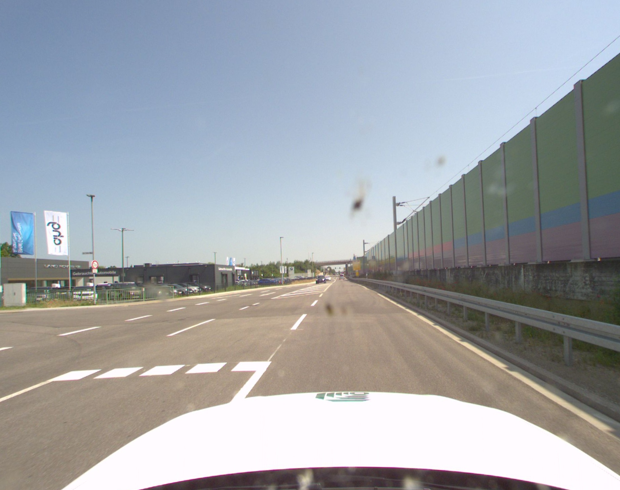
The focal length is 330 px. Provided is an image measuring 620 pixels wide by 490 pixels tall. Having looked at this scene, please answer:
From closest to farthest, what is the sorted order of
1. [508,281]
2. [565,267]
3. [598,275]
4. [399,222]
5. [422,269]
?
[598,275] < [565,267] < [508,281] < [422,269] < [399,222]

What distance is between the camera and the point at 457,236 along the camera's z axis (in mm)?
17181

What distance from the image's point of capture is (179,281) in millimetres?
51125

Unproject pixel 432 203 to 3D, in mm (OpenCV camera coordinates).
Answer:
(8385, -2707, 21681)

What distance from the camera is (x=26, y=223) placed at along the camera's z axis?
3026 centimetres

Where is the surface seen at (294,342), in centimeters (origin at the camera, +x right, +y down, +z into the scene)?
(-30, 203, 682)

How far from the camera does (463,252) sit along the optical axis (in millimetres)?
16430

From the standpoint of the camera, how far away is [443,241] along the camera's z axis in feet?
64.6

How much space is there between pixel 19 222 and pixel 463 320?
35653mm

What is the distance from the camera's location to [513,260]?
11.5 m

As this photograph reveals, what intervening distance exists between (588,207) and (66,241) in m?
35.6

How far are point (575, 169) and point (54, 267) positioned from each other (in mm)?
75412

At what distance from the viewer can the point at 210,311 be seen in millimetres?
15017

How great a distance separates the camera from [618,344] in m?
3.47

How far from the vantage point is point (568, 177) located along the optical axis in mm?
8655

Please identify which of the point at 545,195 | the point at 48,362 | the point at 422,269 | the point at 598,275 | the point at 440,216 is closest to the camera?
the point at 48,362

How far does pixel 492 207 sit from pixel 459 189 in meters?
4.04

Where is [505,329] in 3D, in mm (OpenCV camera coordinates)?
(4430, 1876, 6904)

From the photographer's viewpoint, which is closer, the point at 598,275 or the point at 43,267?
the point at 598,275

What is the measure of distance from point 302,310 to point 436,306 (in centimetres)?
523

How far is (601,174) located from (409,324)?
5.92 m

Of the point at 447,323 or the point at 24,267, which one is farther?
the point at 24,267

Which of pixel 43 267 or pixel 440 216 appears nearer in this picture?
pixel 440 216
